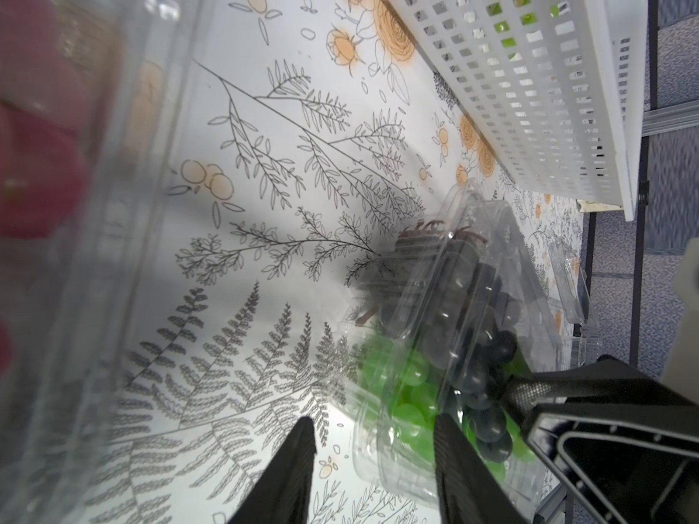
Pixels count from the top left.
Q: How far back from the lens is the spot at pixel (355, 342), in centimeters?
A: Its depth is about 17.2 cm.
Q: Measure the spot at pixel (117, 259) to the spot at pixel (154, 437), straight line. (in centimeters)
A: Looks like 6.0 cm.
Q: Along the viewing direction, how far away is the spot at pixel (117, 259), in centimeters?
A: It's roughly 10.1 cm from the lens.
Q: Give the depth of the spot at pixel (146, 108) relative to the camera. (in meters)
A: The camera is 0.105 m from the spot at pixel (146, 108).
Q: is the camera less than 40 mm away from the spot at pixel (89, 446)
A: no
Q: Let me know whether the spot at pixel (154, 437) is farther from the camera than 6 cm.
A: yes
